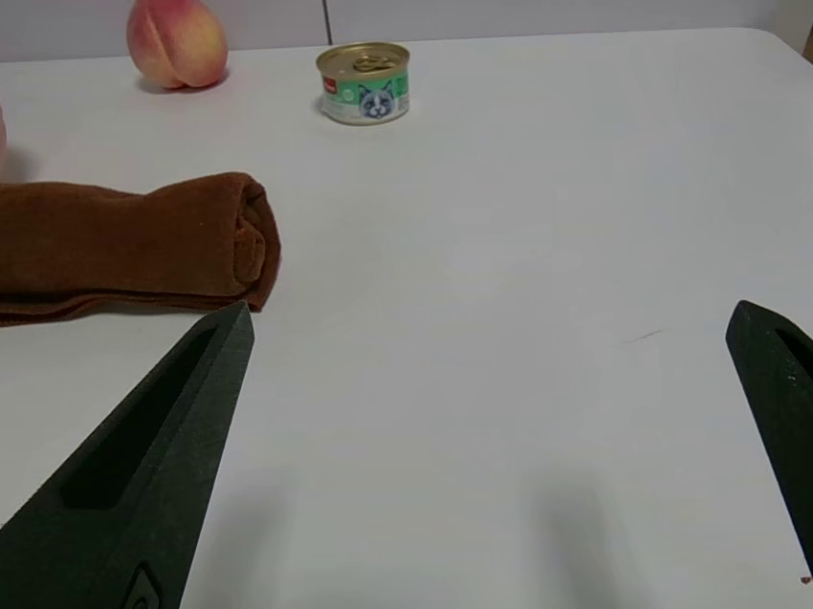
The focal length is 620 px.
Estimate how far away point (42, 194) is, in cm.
28.0
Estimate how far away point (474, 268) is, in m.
0.32
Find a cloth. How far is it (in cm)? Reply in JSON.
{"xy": [76, 244], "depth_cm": 27.1}
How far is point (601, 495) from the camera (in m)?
0.21
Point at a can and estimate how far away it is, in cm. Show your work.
Position in the image: (363, 82)
Edge pixels: (321, 84), (408, 84)
Span in the image = 408 - 321 = 87 px
Real span ≈ 6.1 cm
Distance = focal length × real span / span in the image = 620 × 6.1 / 87 = 43.5 cm
